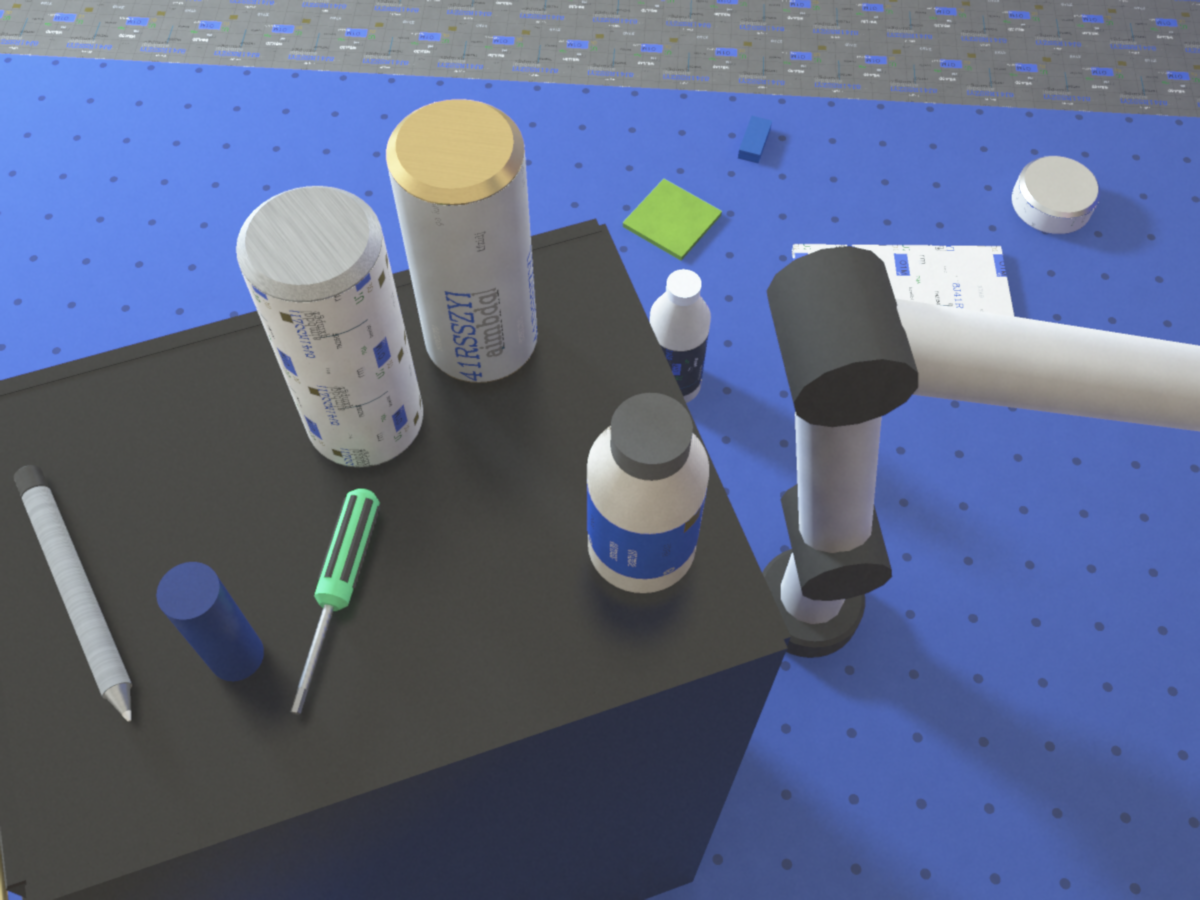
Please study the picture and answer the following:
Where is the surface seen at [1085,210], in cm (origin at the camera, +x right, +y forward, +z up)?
(50.8, 129.0, 25.0)

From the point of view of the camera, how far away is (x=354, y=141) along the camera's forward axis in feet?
4.511

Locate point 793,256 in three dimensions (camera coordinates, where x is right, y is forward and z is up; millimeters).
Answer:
(204, 1300, 204)

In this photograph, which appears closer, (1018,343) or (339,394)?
(339,394)

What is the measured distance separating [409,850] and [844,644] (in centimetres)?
58.1

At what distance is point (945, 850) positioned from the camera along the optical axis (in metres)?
1.008

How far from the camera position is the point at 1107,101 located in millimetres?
2427

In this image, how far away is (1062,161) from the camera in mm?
1321

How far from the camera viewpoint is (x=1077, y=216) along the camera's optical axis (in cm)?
128.9

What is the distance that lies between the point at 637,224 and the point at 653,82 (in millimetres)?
1236

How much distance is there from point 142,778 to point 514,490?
0.628ft

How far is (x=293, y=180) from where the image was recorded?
1.347 m

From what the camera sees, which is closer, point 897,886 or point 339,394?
point 339,394

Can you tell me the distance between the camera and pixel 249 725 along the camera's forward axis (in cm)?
49.7

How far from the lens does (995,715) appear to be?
106.3 cm

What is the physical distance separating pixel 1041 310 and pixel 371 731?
0.981 m

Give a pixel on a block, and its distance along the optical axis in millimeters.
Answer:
[754, 139], 1361 millimeters
